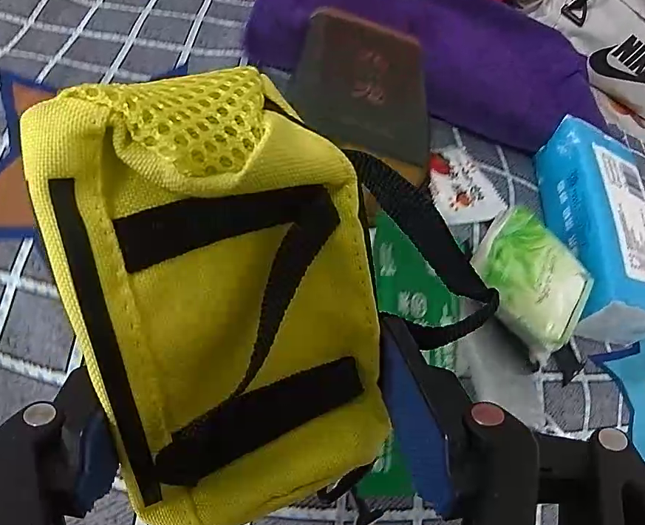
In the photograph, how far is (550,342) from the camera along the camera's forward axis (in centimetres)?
23.9

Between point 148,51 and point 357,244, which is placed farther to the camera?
point 148,51

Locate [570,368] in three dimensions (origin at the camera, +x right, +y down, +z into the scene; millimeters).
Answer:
(166, 74, 266)

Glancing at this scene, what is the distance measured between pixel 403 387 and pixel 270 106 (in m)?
0.067

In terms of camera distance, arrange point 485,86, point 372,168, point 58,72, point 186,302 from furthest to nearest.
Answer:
point 485,86, point 58,72, point 372,168, point 186,302

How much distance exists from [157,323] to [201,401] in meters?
0.021

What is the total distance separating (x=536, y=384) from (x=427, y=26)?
33.4cm

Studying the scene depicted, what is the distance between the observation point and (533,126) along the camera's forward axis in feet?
1.072

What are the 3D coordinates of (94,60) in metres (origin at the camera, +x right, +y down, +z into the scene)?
(-0.152, -0.134, 0.255)

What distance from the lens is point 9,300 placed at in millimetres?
178

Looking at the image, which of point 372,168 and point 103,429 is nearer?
point 103,429

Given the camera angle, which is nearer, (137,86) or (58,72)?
(137,86)

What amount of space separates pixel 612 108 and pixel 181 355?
622 millimetres

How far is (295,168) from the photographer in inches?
3.47

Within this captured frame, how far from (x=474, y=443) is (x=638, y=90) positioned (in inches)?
24.95

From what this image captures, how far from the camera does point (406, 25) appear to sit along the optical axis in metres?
0.381

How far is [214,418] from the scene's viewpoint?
3.66 inches

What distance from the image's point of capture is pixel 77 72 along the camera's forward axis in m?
0.244

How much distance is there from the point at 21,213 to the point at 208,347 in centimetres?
17.5

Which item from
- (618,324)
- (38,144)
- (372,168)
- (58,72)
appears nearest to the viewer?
(38,144)

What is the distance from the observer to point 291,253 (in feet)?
0.315

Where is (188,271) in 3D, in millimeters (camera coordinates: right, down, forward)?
(-25, 2, 84)

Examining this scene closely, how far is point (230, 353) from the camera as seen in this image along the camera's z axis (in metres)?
0.093
